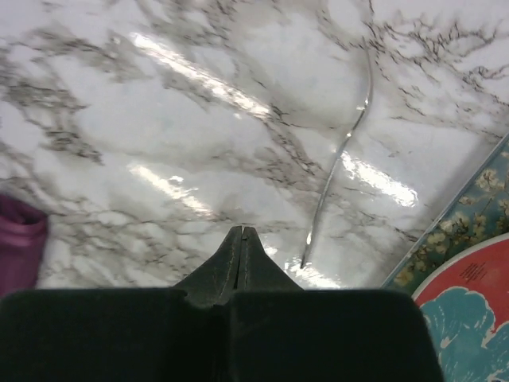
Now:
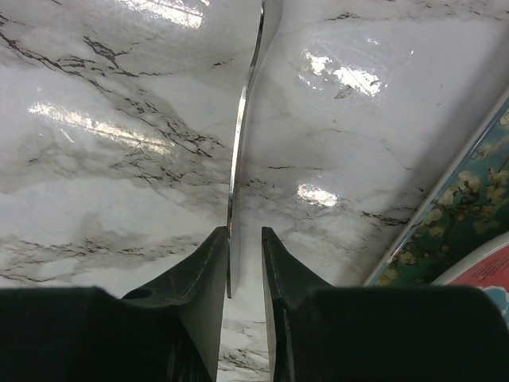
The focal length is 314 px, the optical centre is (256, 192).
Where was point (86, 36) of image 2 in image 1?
[271, 102]
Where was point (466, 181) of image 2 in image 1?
[460, 218]
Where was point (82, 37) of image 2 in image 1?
[269, 103]
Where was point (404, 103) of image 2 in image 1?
[426, 166]
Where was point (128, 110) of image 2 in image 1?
[278, 141]
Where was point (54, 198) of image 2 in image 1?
[216, 181]
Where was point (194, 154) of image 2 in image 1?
[305, 172]
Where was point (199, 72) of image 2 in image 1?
[321, 129]
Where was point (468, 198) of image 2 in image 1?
[462, 230]
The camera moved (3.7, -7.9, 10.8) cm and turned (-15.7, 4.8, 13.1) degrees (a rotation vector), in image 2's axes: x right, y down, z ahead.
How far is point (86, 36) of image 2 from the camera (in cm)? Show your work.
Match in image 1: (271, 102)
Lens distortion: small
With the camera's turn undone = (271, 102) rotated by (15.7, -4.8, -13.1) degrees = (211, 0)
Disparity in x = 211 - 86 = 125 px
Pixels from centre = 211 - 256 = -45 px
Depth = (focal length * move right - pixels from centre * move ahead) / disparity = (314 * 3.7 - (-45) * 10.8) / 125 = (1161.8 - (-486)) / 125 = 1647.8 / 125 = 13.2 cm
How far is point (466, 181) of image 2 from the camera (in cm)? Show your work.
Match in image 1: (460, 218)
Lens distortion: small
With the camera's turn undone = (460, 218) rotated by (15.7, -4.8, -13.1) degrees = (422, 89)
Disparity in y = 89 - 181 = -92 px
Pixels from centre = 89 - 192 = -103 px
Depth = (focal length * move down - pixels from centre * move ahead) / disparity = (314 * (-7.9) - (-103) * 10.8) / (-92) = (-2480.6 - (-1112.4)) / (-92) = -1368.2 / (-92) = 14.9 cm
